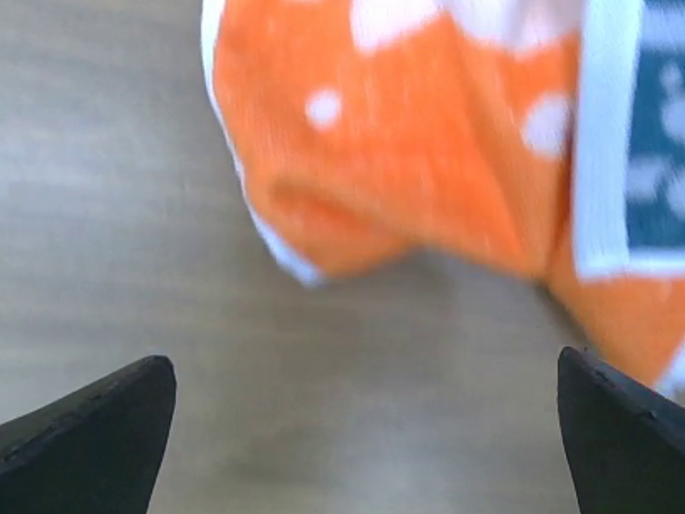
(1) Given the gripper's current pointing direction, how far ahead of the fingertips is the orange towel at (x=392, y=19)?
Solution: Approximately 3.2in
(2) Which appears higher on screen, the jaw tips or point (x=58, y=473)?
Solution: The jaw tips
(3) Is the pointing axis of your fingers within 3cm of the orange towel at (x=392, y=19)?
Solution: Nope
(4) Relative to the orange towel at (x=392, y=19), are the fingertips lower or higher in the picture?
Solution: Lower
